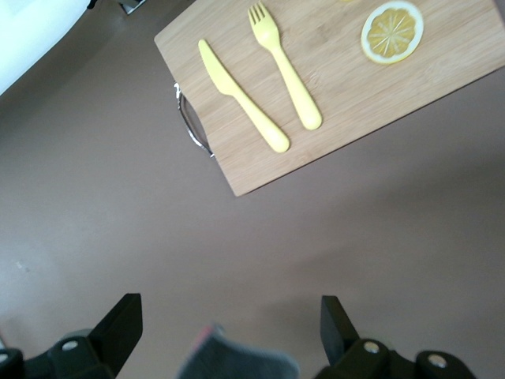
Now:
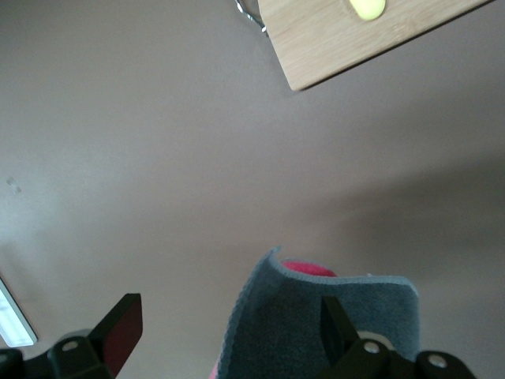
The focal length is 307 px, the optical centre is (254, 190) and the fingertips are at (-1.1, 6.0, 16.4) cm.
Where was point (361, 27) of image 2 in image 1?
[277, 156]
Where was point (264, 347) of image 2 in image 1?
out of view
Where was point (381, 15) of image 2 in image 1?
[288, 149]
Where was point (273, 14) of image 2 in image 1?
[218, 146]
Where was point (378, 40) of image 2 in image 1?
[289, 164]
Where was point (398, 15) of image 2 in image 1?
[299, 149]
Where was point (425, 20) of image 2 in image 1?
[317, 152]
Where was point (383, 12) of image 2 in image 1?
[289, 147]
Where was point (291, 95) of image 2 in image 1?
[236, 198]
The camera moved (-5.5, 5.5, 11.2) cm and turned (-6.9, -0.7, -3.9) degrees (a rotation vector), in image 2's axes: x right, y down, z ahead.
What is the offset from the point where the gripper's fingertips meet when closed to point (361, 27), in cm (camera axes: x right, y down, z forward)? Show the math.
Same point in image 1: (277, 156)
Lens distortion: small
Corrected for the turn = (277, 156) rotated by (6.9, 0.7, 3.9) degrees = (285, 120)
Parallax in y = 120 - 27 = 93 px
Pixels from centre = 120 - 190 = -70 px
Depth = (focal length · move down - pixels from centre · move ahead) / parallax = (307 · 5.5 - (-70) · 11.2) / 93 = (1688.5 - (-784)) / 93 = 2472.5 / 93 = 26.6 cm
Right of the camera ≈ 9.4 cm
Down from the camera ≈ -14.4 cm
From the fingertips = (right, down, depth) - fingertips = (9.4, -14.4, 26.6) - (-1.1, 6.0, 16.4) = (10.5, -20.4, 10.2) cm
Between the fingers? no
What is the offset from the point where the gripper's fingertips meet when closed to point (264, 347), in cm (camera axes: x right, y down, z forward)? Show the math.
Same point in image 1: out of view, so can't triangulate
Depth by eye ≈ 16.9 cm
Right of the camera = (x - centre x) · depth / focal length = (264 - 254) · 16.9 / 307 = 0.6 cm
Down from the camera = (y - centre y) · depth / focal length = (347 - 190) · 16.9 / 307 = 8.6 cm
From the fingertips = (right, down, depth) - fingertips = (0.6, 8.6, 16.9) - (-1.1, 6.0, 16.4) = (1.7, 2.6, 0.5) cm
Between the fingers? no
